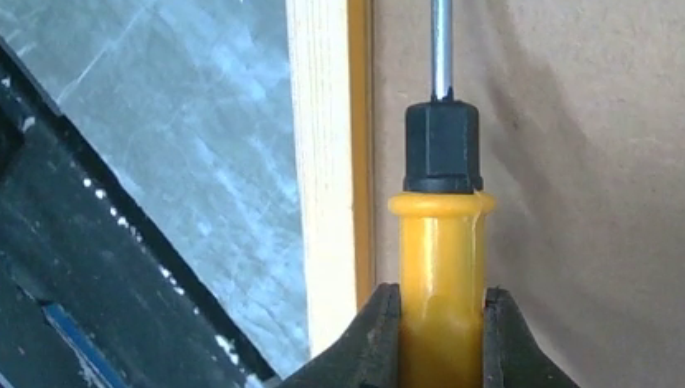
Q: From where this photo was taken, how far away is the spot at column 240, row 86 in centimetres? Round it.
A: Close to 19 cm.
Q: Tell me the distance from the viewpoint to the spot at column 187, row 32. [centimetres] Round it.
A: Its depth is about 20 cm.
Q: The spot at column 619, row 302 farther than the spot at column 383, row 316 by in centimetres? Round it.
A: 4 cm, approximately.
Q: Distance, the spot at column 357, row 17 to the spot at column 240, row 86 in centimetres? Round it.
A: Around 4 cm, point to point.
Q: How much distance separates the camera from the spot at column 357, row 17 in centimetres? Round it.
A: I'd estimate 16 cm.
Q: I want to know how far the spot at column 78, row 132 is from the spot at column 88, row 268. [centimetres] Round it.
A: They're about 5 cm apart.
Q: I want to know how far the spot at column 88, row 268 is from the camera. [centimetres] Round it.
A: The depth is 26 cm.
